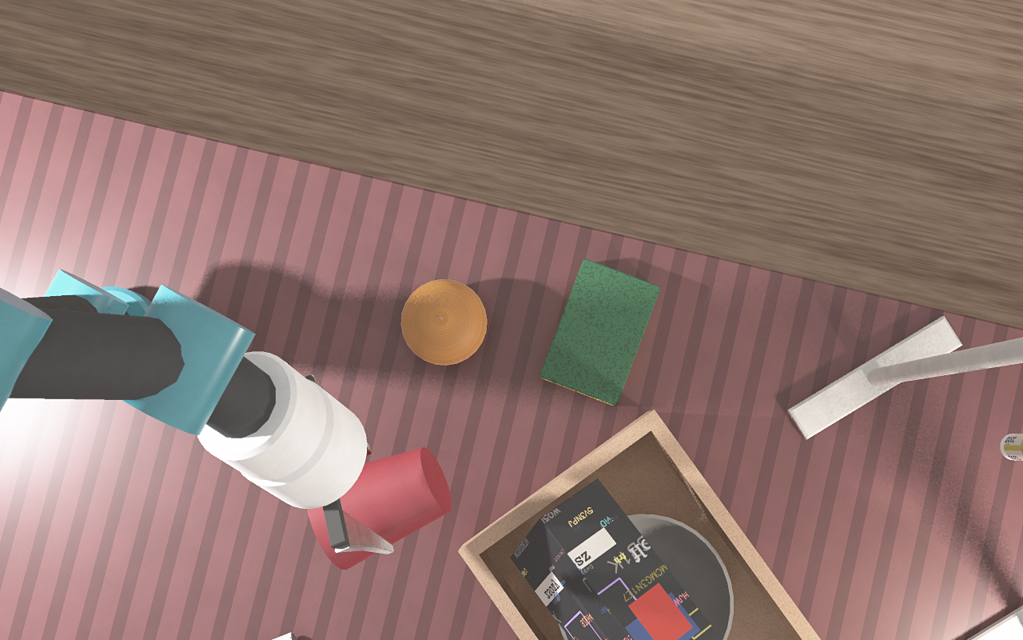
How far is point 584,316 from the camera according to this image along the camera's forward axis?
1.18 metres

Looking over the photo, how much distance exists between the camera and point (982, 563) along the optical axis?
1.18 m

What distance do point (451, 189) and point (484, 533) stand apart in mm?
908

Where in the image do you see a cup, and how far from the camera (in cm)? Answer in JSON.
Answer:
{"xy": [389, 501], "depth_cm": 98.8}

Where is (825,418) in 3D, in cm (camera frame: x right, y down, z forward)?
(27.4, 8.5, 118.2)

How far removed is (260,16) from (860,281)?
945mm

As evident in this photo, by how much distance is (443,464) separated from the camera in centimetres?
119.8

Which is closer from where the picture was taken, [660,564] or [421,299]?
[660,564]

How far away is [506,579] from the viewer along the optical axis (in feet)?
3.89

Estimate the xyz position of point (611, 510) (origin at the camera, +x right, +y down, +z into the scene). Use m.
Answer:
(0.077, 0.147, 1.046)

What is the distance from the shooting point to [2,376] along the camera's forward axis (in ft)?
2.15

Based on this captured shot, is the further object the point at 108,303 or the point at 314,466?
the point at 108,303

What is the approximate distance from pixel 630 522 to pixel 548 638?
0.626 feet

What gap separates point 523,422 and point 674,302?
0.17 meters

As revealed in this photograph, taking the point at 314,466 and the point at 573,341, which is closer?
the point at 314,466

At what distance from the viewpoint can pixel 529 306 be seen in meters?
1.21

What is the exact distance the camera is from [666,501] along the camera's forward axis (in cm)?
118.8

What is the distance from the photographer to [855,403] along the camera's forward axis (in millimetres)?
1183
